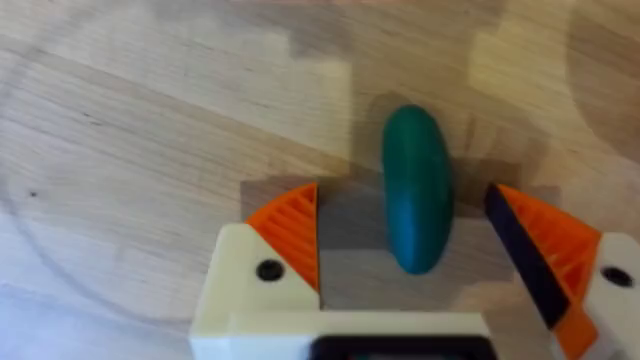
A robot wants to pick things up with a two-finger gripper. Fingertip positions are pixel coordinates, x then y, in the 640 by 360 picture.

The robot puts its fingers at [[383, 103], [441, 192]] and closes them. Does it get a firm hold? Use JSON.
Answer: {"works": false, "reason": "finger_hits_object"}

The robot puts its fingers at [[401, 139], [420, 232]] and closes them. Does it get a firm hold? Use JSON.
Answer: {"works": false, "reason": "too_narrow"}

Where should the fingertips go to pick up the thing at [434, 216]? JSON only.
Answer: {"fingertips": [[359, 193], [462, 183]]}

